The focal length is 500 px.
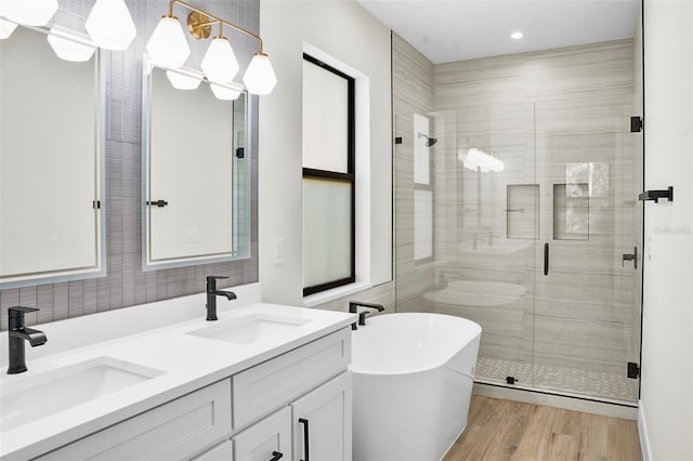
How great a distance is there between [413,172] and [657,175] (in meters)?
1.72

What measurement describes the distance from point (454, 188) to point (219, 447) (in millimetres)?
2733

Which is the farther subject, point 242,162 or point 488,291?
point 488,291

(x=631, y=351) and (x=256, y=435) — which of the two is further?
(x=631, y=351)

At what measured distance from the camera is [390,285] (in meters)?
3.51

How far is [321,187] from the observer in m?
2.99

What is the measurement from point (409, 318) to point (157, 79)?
2180 millimetres

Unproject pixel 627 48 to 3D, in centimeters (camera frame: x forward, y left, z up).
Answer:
(359, -203, 132)

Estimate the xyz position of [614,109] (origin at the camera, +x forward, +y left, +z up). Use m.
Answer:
(3.15, -1.70, 0.77)

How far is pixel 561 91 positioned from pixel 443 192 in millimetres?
1186

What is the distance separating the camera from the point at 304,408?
1562mm

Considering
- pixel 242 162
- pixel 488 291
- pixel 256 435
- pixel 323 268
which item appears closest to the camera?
pixel 256 435

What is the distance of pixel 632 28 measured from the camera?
3402 mm

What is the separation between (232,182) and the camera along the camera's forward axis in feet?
6.79

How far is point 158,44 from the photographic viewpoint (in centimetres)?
166

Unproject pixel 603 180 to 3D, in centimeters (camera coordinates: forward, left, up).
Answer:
(318, -165, 32)

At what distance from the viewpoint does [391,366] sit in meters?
3.07

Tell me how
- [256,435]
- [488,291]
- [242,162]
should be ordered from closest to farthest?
[256,435], [242,162], [488,291]

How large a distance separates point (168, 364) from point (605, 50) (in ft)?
12.3

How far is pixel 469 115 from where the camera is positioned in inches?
139

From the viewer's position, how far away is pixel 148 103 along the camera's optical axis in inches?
67.1

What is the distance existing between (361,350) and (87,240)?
6.03ft

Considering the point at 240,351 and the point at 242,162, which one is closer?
the point at 240,351
